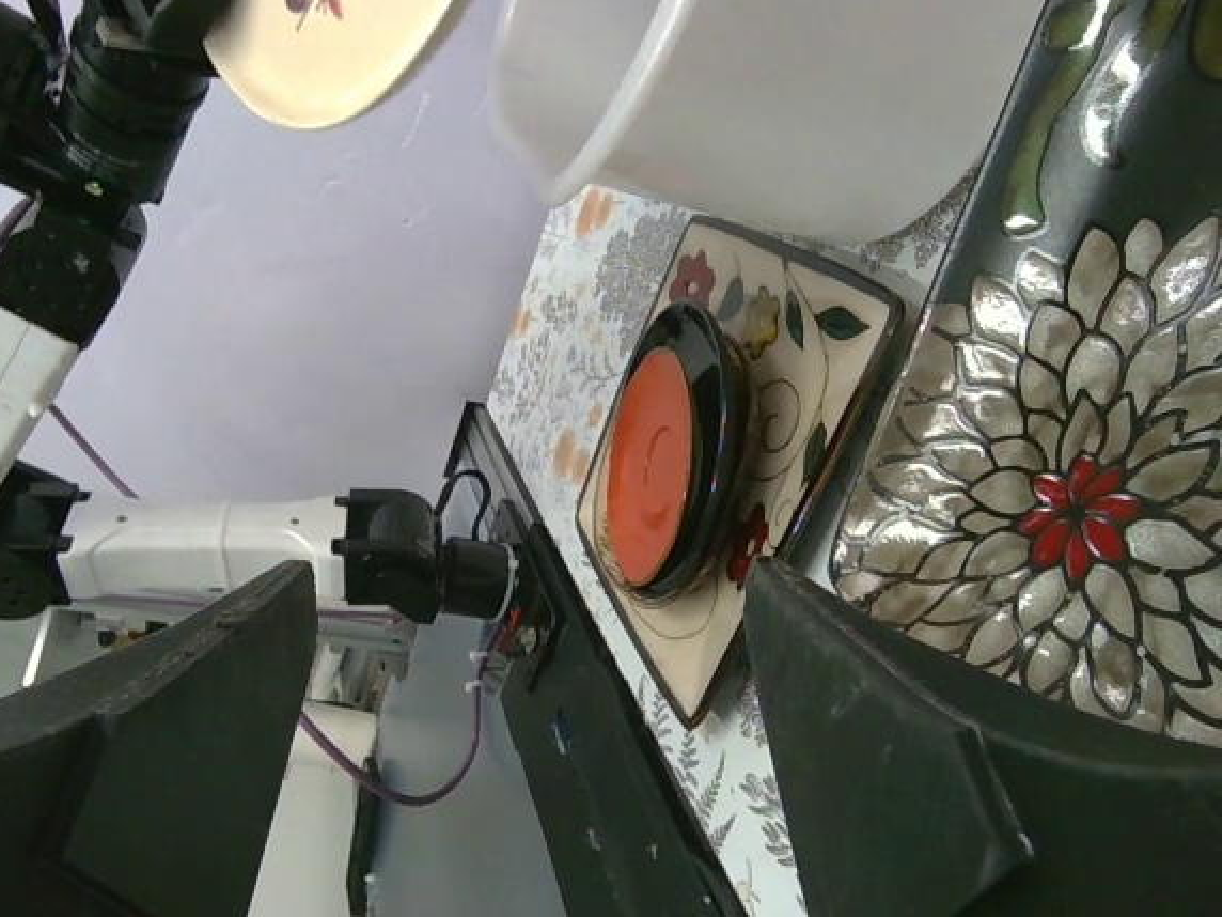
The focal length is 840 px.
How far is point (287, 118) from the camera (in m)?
0.300
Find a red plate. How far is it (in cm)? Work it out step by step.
Pixel: (654, 420)
Endpoints: (639, 585), (662, 346)
Span in the image = √((662 - 639)² + (585 - 346)²) = 240 px
True span ≈ 12.2 cm
Depth = focal length × true span / span in the image = 840 × 12.2 / 240 = 42.7 cm
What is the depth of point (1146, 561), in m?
0.183
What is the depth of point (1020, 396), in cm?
21.7
